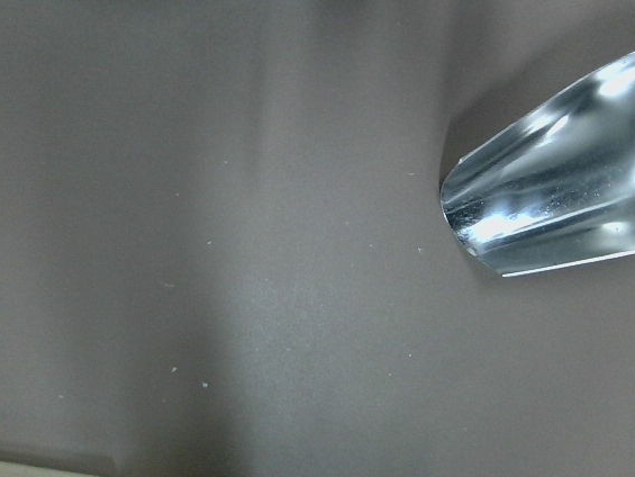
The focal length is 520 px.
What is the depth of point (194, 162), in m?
0.274
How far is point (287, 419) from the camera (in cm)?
30.7
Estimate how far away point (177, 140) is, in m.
0.271
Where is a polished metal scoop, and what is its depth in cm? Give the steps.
Location: (579, 172)
Opposite edges: (559, 92), (591, 261)
Span in the image = √((591 − 559)² + (261 − 92)²) = 172 px
Real span ≈ 9.3 cm
Depth = focal length × real span ÷ span in the image = 520 × 9.3 ÷ 172 = 28.1 cm
